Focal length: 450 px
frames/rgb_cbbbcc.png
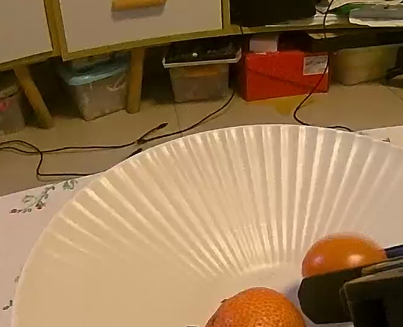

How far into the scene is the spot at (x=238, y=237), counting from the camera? Depth: 0.211 m.
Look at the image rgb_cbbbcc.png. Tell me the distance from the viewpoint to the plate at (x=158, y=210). Somewhere near 0.210 m.
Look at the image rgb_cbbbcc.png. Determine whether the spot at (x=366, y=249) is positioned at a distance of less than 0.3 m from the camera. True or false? True
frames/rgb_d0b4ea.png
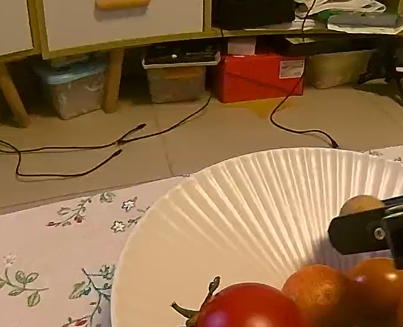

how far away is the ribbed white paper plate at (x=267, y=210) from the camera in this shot It's roughly 0.236 m from the lens.
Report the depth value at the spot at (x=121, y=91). Its depth is about 1.137 m.
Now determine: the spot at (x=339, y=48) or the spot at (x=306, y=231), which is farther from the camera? The spot at (x=339, y=48), I'd say.
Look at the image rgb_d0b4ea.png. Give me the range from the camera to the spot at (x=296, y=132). That's 1.015 m.
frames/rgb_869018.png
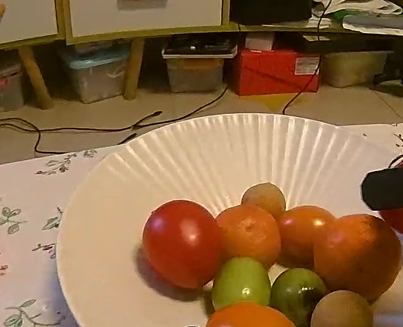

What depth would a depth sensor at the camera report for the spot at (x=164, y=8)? The spot at (x=164, y=8) sits about 1.012 m away.
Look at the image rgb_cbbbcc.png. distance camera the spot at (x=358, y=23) 0.983 m from the camera.
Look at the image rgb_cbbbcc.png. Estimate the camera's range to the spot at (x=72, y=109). 1.130 m, roughly.
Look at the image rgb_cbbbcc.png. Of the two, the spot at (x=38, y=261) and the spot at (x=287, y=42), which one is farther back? The spot at (x=287, y=42) is deeper.
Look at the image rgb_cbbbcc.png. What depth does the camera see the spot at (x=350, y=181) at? Maybe 0.218 m.
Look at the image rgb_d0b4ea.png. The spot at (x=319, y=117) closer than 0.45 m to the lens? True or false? False
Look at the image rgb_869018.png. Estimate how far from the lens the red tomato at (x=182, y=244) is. Roughly 0.190 m from the viewpoint.
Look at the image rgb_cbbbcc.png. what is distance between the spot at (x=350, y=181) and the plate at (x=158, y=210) They're about 0.097 m apart.
